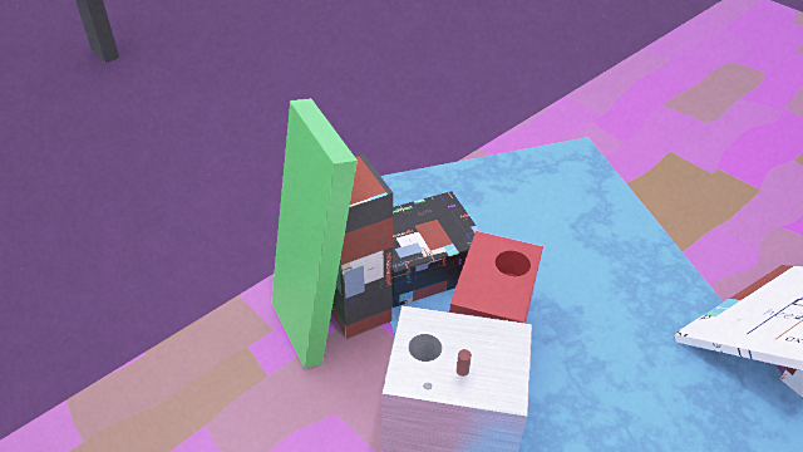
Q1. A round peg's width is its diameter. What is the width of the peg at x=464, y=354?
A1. Roughly 0.8 cm

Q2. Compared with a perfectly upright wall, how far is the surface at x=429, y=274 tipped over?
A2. Roughly 0 degrees

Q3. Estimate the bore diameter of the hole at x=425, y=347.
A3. Roughly 2.2 cm

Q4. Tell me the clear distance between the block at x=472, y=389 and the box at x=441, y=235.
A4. Roughly 6.3 cm

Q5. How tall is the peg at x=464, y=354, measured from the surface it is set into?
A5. Roughly 1.7 cm

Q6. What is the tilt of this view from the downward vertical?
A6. Roughly 46 degrees

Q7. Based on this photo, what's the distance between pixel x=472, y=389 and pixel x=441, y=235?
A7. Roughly 17.2 cm

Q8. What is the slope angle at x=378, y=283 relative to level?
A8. Roughly 90 degrees

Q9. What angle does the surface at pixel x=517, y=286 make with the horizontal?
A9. Roughly 0 degrees

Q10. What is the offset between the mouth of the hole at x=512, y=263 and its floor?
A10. Roughly 2.5 cm

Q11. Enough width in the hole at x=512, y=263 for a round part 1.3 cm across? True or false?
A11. True

